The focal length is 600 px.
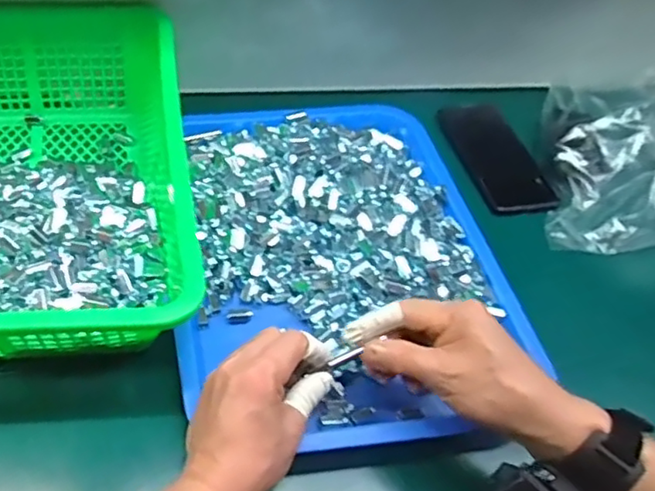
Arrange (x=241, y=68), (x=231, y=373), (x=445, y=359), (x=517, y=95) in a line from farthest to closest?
(x=517, y=95) > (x=241, y=68) > (x=445, y=359) > (x=231, y=373)

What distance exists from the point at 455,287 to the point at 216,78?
14.53 inches

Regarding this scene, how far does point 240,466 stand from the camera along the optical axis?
0.380 m

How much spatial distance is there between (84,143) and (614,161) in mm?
554

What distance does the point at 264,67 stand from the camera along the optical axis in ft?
2.450

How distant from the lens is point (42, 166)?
595 mm

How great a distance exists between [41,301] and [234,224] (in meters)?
0.198

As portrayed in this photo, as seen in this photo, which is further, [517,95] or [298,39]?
[517,95]

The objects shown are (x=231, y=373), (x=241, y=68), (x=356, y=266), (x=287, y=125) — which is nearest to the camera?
(x=231, y=373)

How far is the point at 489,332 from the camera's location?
1.475ft

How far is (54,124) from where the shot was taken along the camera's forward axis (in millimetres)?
644

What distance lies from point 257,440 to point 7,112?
49.1cm

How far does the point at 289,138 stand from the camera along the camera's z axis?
0.652 m

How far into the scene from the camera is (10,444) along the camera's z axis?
0.425 m

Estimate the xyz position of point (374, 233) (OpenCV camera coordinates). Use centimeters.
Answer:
(4.0, -1.1, 60.7)

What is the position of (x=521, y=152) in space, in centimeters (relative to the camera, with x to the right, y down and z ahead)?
(20.7, -10.1, 76.3)

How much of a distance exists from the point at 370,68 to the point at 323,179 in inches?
8.58

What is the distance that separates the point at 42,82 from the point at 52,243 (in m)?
0.257

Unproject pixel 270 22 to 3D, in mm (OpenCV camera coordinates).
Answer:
(-70, -254, 720)

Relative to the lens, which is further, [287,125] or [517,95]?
[517,95]

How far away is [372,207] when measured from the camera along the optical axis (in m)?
0.617

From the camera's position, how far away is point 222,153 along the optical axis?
0.622m

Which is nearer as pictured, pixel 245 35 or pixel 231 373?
pixel 231 373
